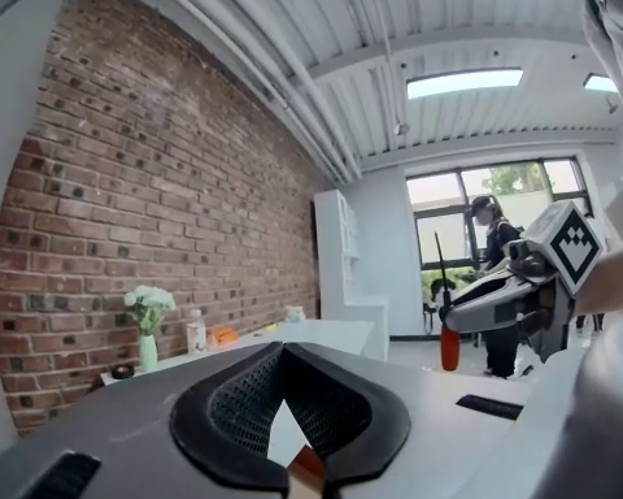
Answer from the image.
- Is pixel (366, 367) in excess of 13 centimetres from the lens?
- No
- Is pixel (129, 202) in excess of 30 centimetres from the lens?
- Yes
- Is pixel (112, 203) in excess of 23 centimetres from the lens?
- Yes
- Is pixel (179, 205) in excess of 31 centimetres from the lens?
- Yes
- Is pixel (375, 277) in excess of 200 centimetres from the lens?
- Yes
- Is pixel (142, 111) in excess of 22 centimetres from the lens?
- Yes
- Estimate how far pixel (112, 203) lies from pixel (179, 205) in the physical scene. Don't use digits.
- Twenty-nine centimetres
